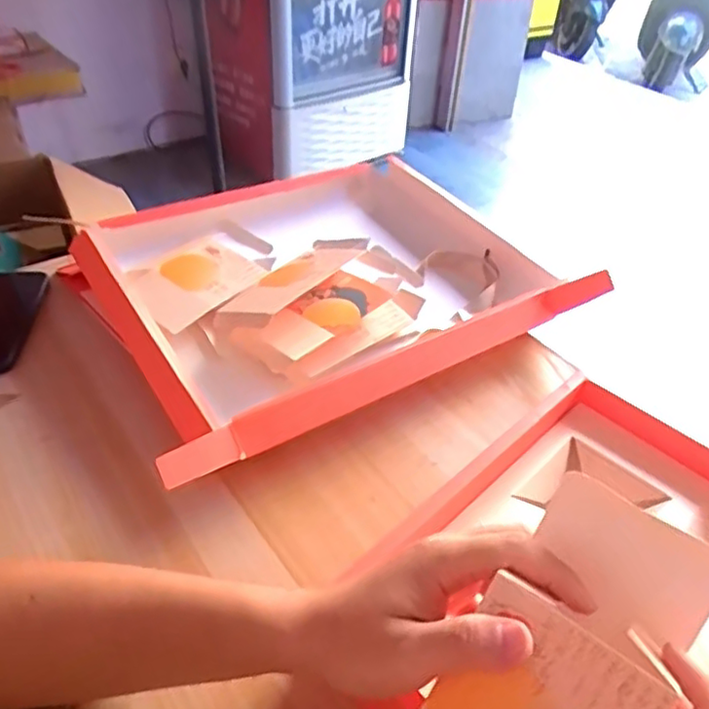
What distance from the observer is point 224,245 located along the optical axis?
0.76 meters

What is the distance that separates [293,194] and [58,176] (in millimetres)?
928

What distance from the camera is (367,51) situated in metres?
2.58

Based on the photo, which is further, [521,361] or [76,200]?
[76,200]

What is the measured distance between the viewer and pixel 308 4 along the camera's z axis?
7.683 ft

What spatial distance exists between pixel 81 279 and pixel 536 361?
0.51 meters

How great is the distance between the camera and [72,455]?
1.851ft

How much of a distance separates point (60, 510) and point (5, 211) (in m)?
1.29

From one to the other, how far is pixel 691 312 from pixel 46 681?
7.840 ft

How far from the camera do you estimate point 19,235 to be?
1.58 meters

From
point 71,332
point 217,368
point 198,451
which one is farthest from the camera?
point 71,332

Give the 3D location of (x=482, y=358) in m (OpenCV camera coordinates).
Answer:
(0.128, 0.004, 0.655)

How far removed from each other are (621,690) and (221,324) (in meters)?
0.46

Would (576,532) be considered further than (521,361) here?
No

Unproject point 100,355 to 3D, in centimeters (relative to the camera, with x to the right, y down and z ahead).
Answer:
(-26.6, 0.2, 68.9)

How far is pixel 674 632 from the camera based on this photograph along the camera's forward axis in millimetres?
305

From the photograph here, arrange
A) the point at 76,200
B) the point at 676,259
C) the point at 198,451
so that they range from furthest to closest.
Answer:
the point at 676,259, the point at 76,200, the point at 198,451

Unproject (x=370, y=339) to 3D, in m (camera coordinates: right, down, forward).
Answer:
(0.016, -0.015, 0.664)

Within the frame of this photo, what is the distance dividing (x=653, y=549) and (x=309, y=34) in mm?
2422

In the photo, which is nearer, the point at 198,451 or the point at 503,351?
the point at 198,451

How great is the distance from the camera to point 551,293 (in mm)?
681

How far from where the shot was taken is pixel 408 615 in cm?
31.6

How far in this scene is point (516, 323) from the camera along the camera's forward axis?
673 millimetres
